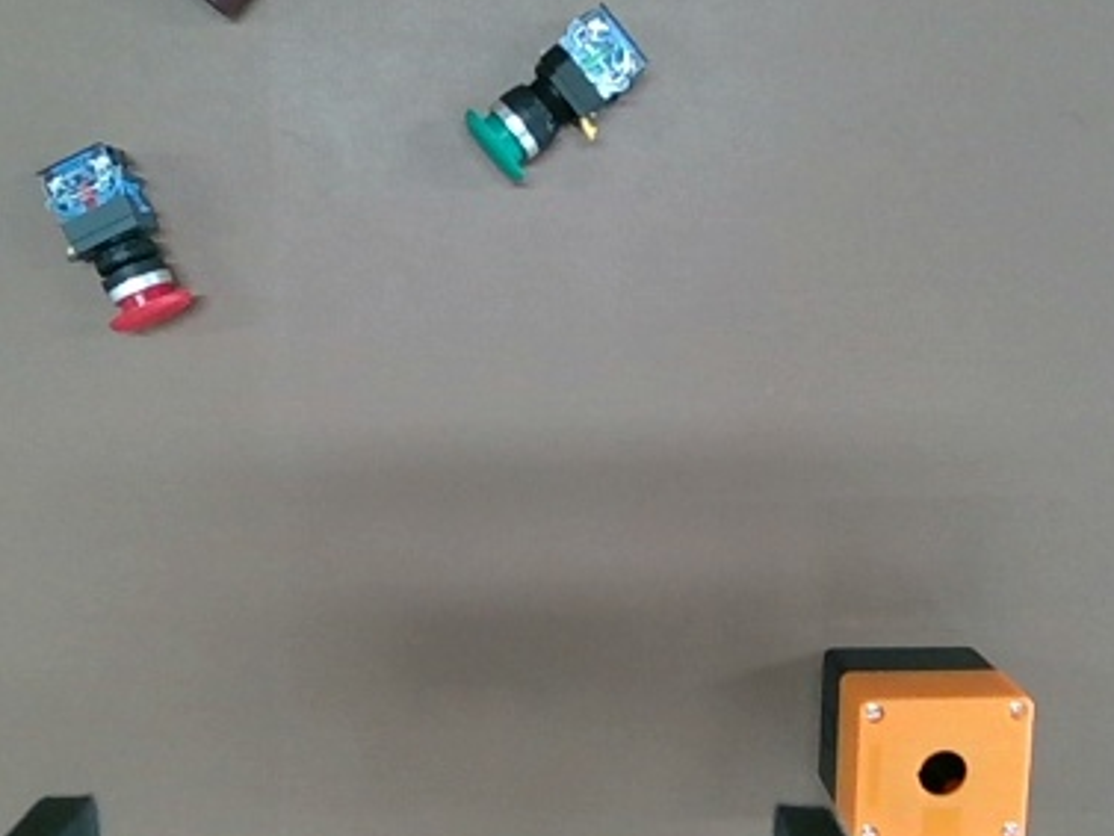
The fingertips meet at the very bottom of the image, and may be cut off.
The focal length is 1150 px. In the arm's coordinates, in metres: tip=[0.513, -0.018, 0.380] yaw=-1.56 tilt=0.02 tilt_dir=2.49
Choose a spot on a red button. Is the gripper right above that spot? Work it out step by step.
Red button: pixel (119, 234)
Where the gripper would land: (499, 433)
Gap right in the picture: about -0.166 m
Gap up in the picture: about 0.095 m
Picture right, in the arm's axes = (cos(yaw), sin(yaw)) = (cos(-1.56), sin(-1.56)) = (0.011, -1.000)
Picture up, in the arm's axes = (-sin(yaw), cos(yaw)) = (1.000, 0.011)
Move = gap right * picture right + gap up * picture up = -0.166 * (0.011, -1.000) + 0.095 * (1.000, 0.011) = (0.093, 0.167) m
Goal = tip + move = (0.513, -0.018) + (0.093, 0.167) = (0.606, 0.149) m
Length of the move = sqrt(0.093^2 + 0.167^2) = 0.191 m
Lined up (within 0.02 m)? 0.191 >= 0.02, so no
